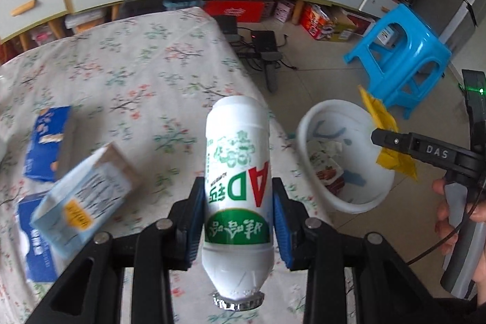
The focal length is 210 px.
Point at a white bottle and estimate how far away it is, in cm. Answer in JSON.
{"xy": [237, 156], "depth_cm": 9.9}
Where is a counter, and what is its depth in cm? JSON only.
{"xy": [142, 69], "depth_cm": 27.1}
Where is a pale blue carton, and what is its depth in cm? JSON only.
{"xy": [83, 190], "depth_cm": 14.2}
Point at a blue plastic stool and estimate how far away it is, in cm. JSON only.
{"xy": [404, 52], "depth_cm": 62.1}
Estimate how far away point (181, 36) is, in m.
0.318
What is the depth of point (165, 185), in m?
0.204
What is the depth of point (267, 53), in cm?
67.6
